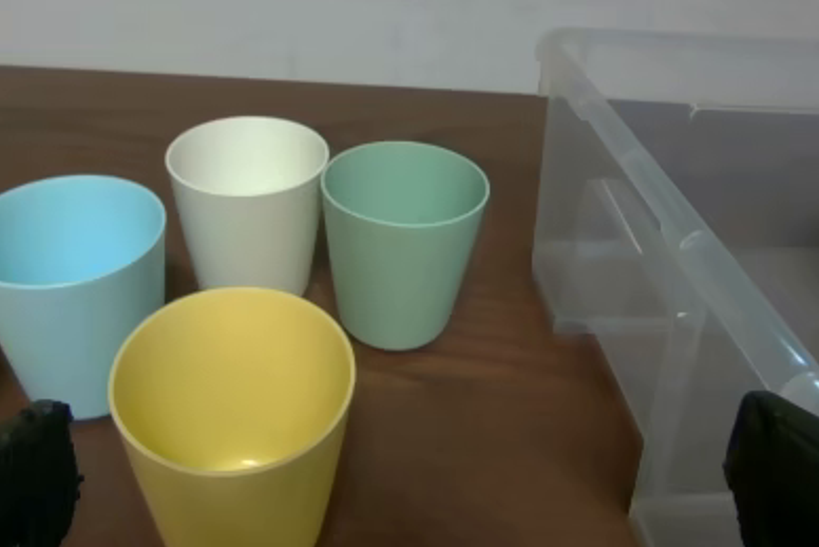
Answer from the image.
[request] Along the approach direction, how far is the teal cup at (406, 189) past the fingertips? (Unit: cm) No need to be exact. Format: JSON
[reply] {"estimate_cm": 25}
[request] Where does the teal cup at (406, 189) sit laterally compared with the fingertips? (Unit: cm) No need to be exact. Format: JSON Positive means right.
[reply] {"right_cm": 1}
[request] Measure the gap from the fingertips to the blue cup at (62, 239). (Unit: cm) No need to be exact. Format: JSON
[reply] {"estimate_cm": 25}
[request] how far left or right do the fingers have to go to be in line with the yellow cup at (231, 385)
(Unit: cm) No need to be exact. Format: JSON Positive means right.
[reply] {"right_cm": -6}
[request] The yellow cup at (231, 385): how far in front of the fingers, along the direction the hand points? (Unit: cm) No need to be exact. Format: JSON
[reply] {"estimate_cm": 13}
